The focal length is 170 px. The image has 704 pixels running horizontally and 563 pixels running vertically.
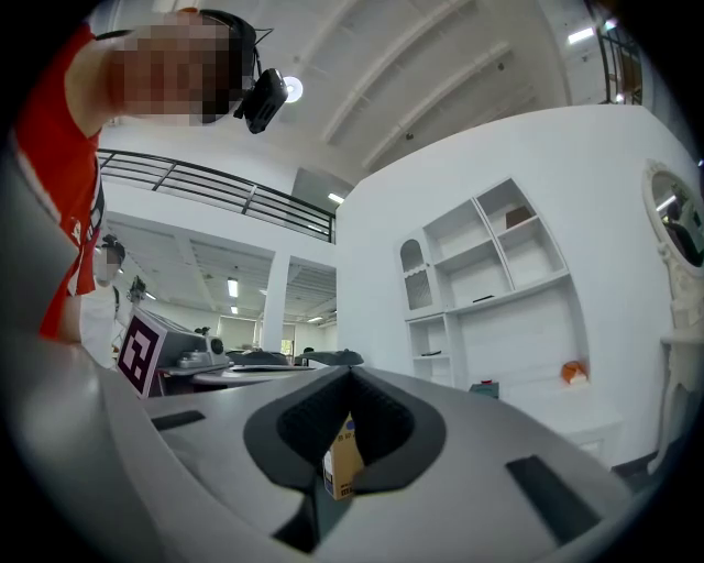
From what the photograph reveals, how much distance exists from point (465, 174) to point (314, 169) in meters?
3.146

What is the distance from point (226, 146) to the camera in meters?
2.400

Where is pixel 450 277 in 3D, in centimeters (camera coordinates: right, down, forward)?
(71.1, -1.8, 110.9)

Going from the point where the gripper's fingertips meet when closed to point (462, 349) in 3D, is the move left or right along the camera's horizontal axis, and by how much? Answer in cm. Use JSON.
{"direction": "right", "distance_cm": 70.0}

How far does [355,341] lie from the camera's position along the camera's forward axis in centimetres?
181.0

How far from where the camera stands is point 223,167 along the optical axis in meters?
2.211

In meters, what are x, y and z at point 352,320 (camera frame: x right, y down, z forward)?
(-0.003, 0.481, 1.939)

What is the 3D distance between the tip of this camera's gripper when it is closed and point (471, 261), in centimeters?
116.8

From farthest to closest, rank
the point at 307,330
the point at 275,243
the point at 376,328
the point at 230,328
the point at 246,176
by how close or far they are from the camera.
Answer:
the point at 307,330, the point at 230,328, the point at 246,176, the point at 275,243, the point at 376,328

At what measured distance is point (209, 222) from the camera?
63.68 inches

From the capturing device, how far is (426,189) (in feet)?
4.706

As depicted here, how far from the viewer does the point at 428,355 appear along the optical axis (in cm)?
92.1

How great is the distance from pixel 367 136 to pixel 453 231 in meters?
3.675

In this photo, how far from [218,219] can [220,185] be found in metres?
0.942

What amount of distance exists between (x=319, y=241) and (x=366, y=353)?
1.714m

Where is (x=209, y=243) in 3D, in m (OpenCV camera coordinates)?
(-1.880, -0.481, 1.759)

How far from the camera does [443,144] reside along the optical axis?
1320 mm

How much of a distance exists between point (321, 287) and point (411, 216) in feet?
8.211

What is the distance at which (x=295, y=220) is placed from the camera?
2.715 metres

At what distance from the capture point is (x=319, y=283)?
3344 mm

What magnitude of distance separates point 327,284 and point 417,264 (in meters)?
2.500

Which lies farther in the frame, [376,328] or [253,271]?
[253,271]

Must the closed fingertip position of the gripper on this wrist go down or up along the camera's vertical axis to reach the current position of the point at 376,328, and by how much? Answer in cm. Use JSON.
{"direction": "down", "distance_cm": 42.5}

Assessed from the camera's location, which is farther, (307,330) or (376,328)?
(307,330)

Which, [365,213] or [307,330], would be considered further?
[307,330]

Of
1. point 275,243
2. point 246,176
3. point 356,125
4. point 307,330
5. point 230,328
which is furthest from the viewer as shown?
point 307,330

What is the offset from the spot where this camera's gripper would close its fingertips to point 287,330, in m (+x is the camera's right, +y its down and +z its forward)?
(-2.580, 1.947, 6.096)
